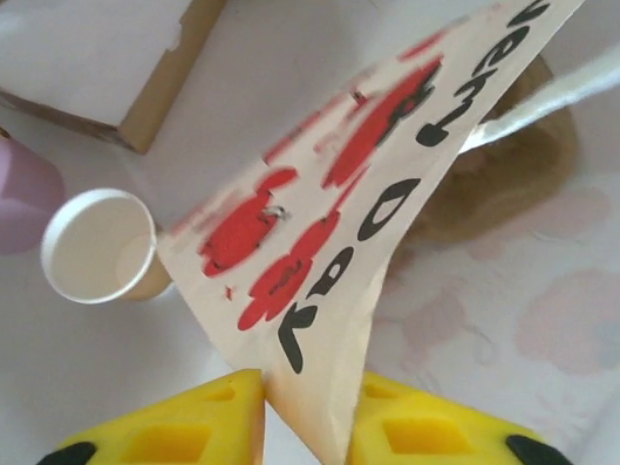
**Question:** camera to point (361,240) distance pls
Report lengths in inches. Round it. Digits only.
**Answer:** 4

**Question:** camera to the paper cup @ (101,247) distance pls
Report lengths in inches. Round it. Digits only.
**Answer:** 15

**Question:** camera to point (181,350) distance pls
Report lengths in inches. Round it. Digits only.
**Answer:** 16

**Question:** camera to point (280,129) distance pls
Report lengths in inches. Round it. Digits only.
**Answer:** 18

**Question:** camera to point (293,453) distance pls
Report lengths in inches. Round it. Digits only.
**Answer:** 14

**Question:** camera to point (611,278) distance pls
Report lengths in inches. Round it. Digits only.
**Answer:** 15

